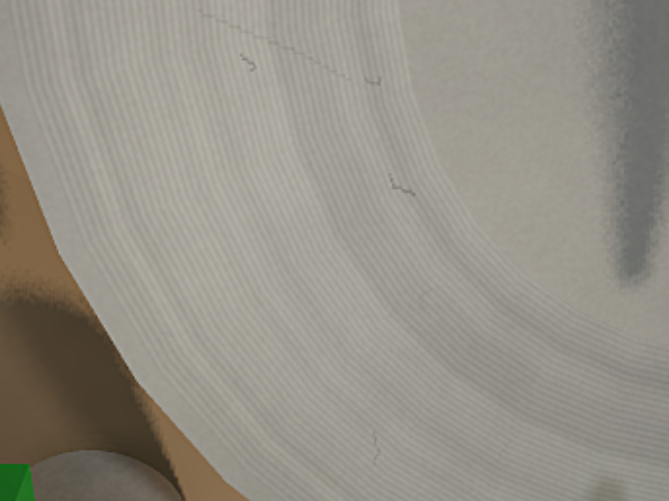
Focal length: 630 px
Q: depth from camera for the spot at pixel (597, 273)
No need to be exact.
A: It's roughly 10 centimetres from the lens.
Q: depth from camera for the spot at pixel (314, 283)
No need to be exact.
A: It's roughly 9 centimetres from the lens.
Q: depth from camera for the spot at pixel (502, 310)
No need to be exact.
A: It's roughly 10 centimetres from the lens.
